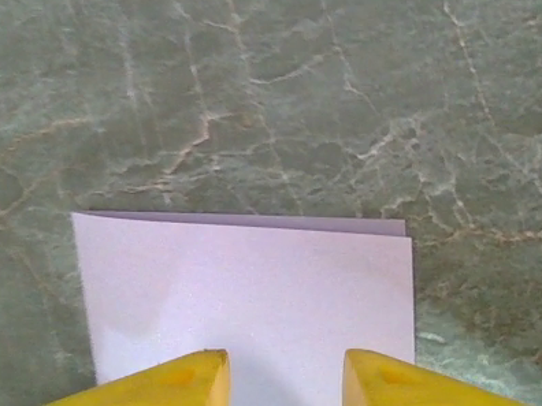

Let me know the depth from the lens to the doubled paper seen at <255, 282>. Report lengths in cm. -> 13 cm
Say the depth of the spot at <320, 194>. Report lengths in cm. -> 12 cm
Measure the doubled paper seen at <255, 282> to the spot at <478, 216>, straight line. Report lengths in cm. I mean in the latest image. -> 5 cm
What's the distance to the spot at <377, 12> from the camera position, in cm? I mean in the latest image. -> 10 cm
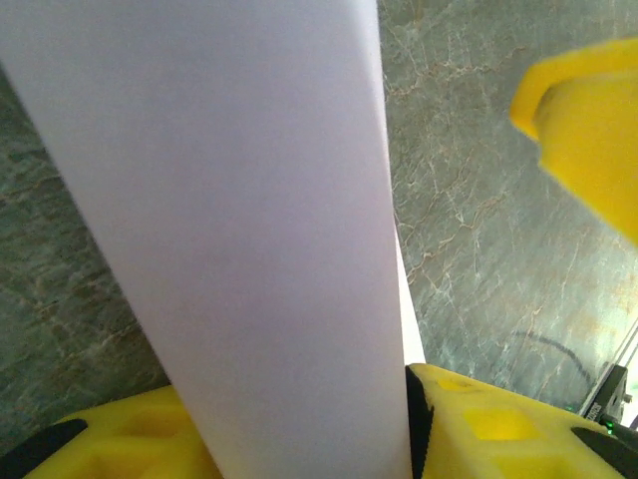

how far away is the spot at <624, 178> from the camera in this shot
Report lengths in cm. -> 7 cm
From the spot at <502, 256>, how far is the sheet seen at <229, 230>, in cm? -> 17 cm
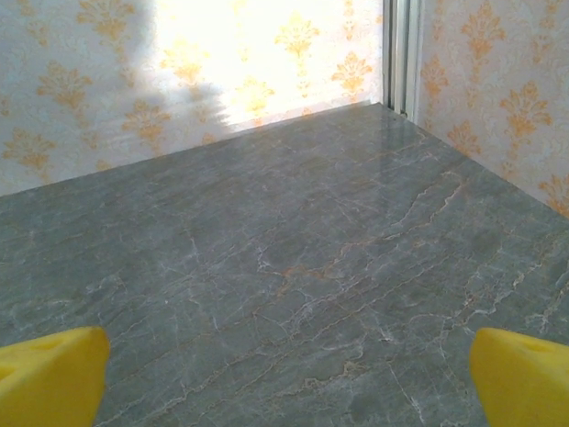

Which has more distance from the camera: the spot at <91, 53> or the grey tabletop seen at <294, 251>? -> The spot at <91, 53>
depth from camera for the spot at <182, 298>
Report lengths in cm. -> 25 cm
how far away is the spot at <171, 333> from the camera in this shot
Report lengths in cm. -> 23 cm
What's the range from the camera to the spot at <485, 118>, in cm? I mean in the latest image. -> 39 cm
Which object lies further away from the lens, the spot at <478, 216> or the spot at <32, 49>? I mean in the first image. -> The spot at <32, 49>
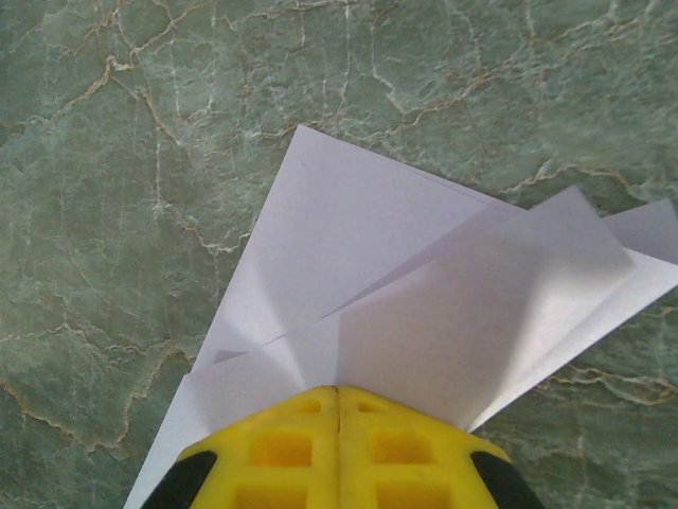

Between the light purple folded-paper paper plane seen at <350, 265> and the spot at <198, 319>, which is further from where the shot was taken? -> The spot at <198, 319>
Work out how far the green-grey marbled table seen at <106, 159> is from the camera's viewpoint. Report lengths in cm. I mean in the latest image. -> 14 cm
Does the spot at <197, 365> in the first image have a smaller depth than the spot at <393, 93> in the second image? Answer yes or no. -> Yes
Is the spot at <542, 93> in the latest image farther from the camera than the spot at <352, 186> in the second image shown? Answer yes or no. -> Yes
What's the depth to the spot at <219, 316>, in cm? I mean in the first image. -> 14 cm
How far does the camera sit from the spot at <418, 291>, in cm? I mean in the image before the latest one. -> 23 cm
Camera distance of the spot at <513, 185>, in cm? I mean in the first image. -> 9 cm
